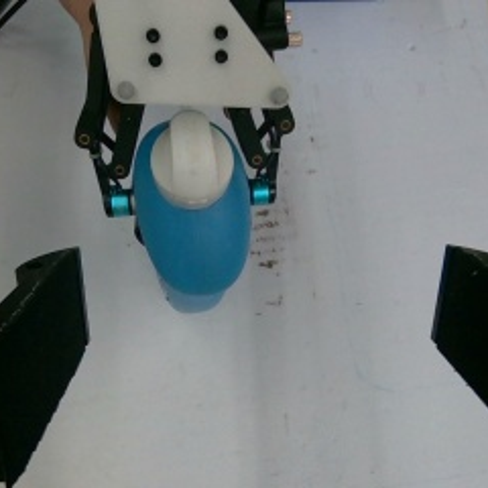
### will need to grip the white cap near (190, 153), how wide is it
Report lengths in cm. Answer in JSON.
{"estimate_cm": 3.5}

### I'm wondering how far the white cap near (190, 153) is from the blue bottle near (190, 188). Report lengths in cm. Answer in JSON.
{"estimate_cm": 1.4}

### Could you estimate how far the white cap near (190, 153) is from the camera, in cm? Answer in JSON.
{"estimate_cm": 17.7}

